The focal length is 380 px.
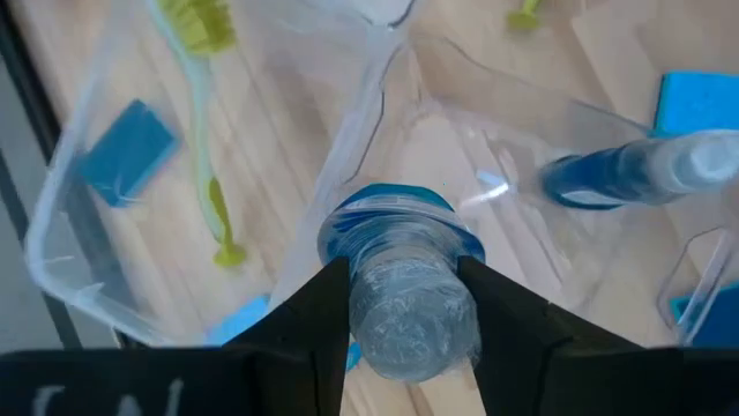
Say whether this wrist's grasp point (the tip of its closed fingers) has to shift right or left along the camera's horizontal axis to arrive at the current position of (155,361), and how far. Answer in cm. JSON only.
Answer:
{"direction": "left", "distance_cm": 3.1}

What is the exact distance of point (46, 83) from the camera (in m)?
0.423

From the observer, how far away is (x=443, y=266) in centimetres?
9.9

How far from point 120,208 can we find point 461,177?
1.209 ft

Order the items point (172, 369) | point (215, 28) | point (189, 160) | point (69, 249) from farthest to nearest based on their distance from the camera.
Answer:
point (189, 160), point (69, 249), point (215, 28), point (172, 369)

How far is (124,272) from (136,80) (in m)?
0.212

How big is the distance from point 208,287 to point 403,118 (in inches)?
10.58

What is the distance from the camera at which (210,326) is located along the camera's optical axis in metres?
0.395

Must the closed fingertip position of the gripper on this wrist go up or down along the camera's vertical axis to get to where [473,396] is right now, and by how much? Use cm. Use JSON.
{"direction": "down", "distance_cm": 15.9}

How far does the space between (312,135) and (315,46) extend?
0.091 metres

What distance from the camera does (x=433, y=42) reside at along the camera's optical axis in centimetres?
36.4

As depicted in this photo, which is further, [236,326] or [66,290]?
[236,326]

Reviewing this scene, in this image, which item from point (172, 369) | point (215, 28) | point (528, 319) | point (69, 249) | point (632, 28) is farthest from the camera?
point (632, 28)

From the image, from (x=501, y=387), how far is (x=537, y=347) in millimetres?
20

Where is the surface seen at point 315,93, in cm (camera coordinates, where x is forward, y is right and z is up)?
(38.0, -5.8, 12.0)

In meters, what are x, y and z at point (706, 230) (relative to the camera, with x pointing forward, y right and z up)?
(0.330, 0.298, -0.017)

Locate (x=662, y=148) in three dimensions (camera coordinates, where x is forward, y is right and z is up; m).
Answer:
(0.203, 0.159, 0.035)

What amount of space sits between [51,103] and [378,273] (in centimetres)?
51.1

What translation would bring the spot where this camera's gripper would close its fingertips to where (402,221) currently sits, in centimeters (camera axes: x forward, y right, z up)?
(1.5, 0.0, 1.6)

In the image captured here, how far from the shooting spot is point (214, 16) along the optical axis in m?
0.243

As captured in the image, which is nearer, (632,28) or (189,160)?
(632,28)

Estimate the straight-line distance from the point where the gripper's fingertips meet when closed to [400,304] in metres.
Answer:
0.025

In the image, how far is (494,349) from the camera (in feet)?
0.257

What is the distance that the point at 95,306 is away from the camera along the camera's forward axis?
24.7 cm

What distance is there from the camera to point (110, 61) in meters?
0.412

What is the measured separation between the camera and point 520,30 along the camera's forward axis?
1.157 feet

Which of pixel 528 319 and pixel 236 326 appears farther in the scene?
pixel 236 326
